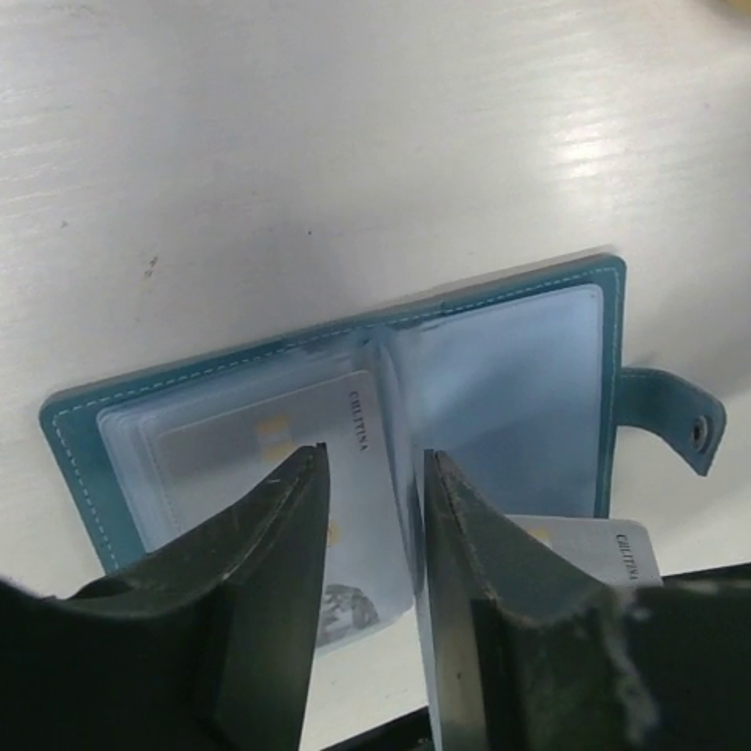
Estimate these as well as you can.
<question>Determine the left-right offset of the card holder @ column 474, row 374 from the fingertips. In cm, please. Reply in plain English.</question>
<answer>The lateral move that lines the hand up with the card holder @ column 474, row 374 is 2.5 centimeters right.</answer>
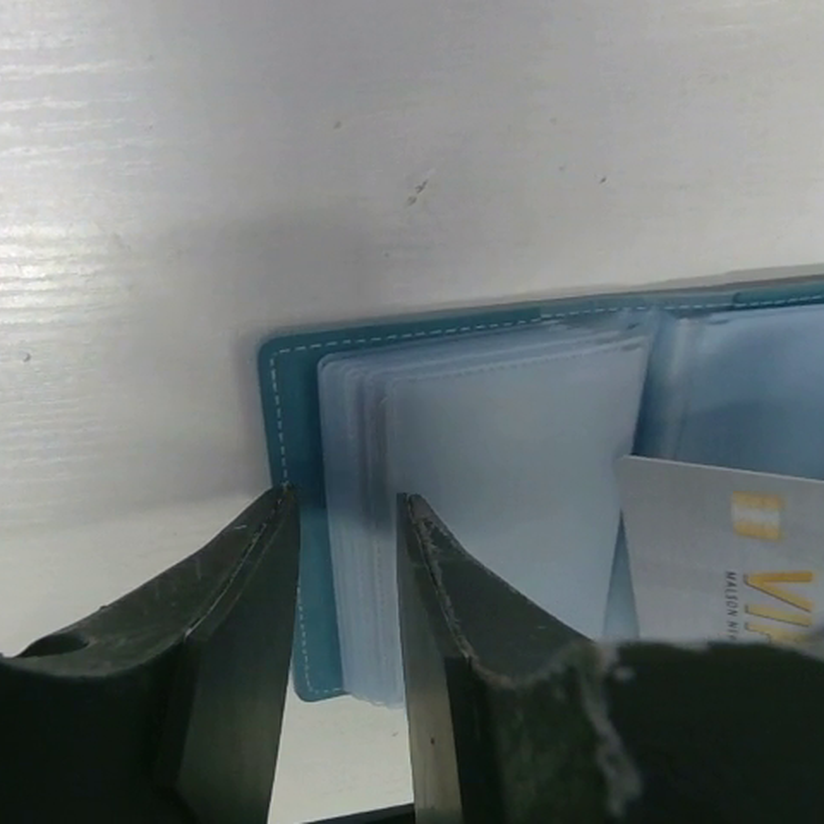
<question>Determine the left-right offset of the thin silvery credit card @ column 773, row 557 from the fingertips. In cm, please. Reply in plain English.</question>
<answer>The lateral move that lines the hand up with the thin silvery credit card @ column 773, row 557 is 8.5 centimeters right.</answer>
